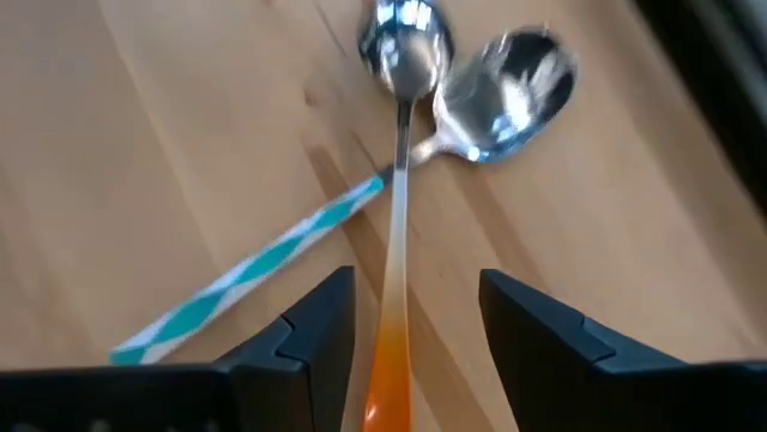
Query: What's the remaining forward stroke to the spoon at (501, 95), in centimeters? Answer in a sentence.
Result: The axial distance from the jaws to the spoon at (501, 95) is 4.2 cm.
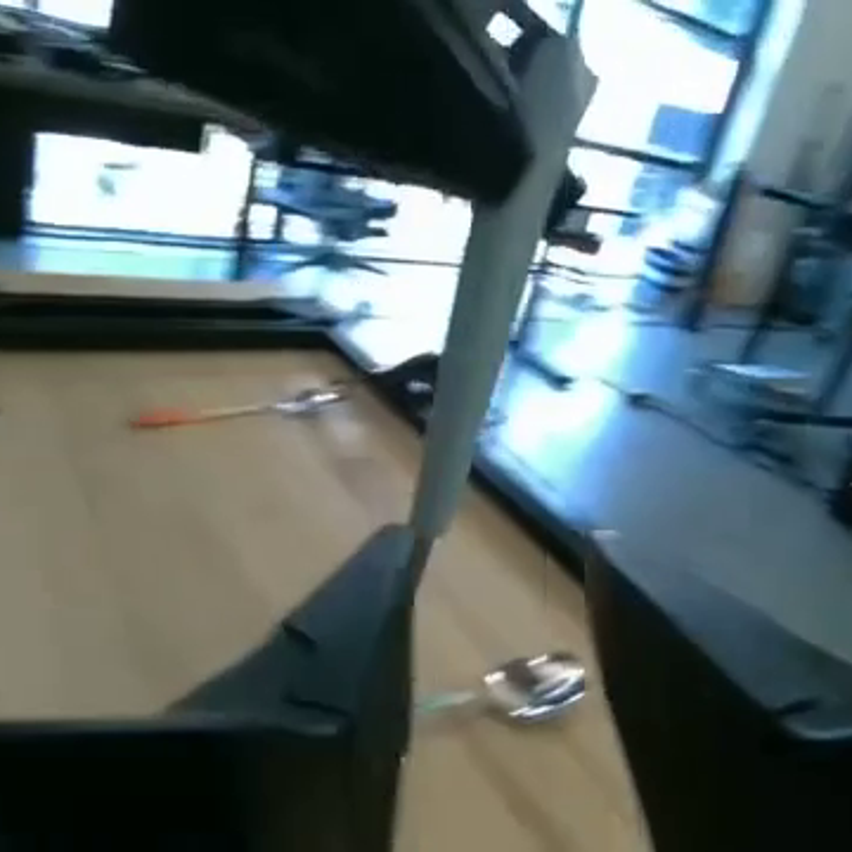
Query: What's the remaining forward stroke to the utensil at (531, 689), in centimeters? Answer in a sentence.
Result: The axial distance from the jaws to the utensil at (531, 689) is 21.9 cm.
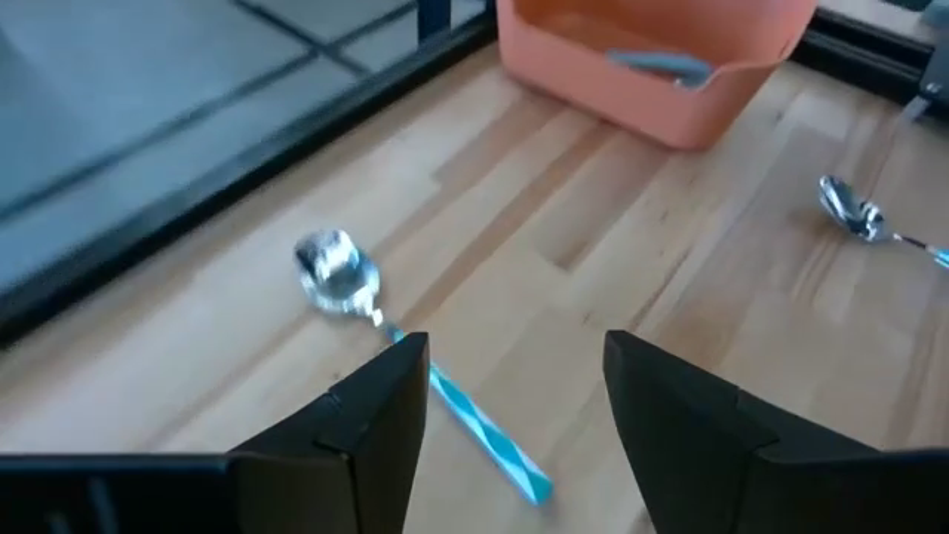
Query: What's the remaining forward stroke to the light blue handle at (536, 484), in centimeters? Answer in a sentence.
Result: The axial distance from the jaws to the light blue handle at (536, 484) is 6.2 cm.
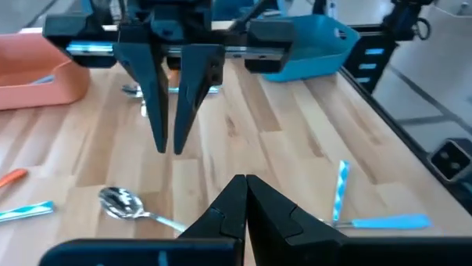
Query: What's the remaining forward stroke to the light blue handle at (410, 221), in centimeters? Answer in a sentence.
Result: The axial distance from the jaws to the light blue handle at (410, 221) is 14.9 cm.
